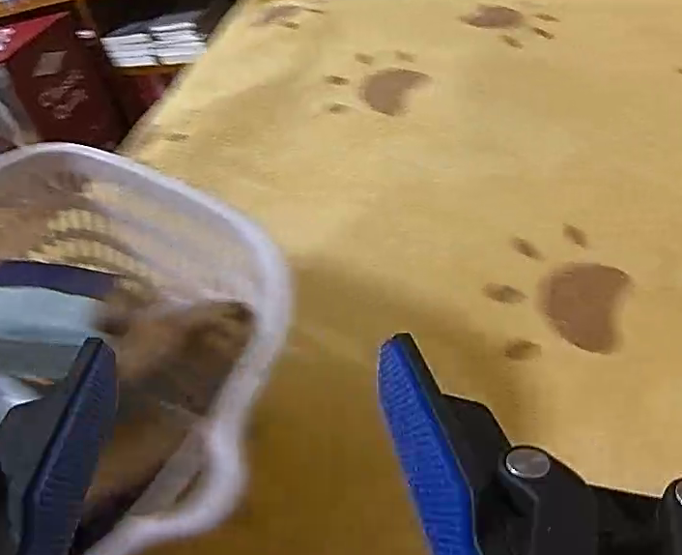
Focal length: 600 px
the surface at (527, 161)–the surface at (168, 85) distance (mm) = 1446
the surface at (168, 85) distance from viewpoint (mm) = 1528
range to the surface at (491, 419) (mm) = 96
